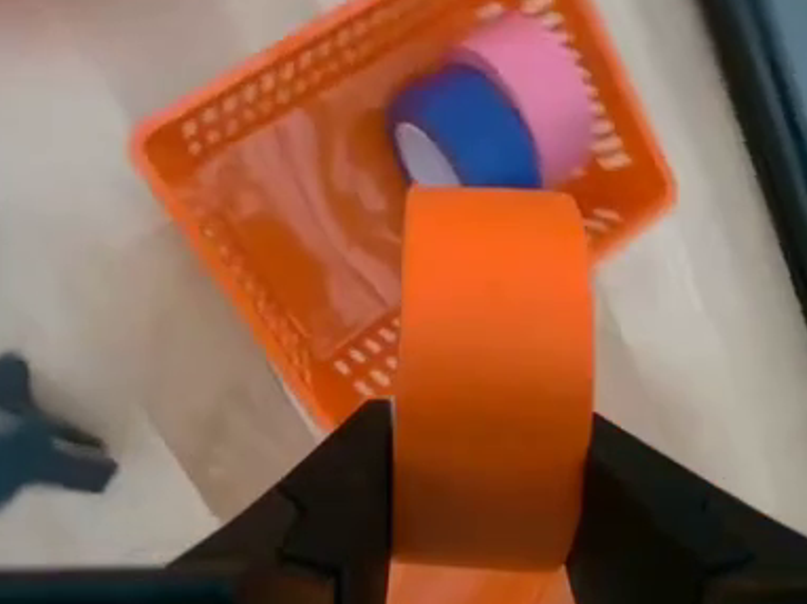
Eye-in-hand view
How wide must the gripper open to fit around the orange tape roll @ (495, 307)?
2.4 cm or so.
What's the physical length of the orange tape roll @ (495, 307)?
around 5.2 cm
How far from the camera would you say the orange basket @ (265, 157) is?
The depth is 25.1 cm.
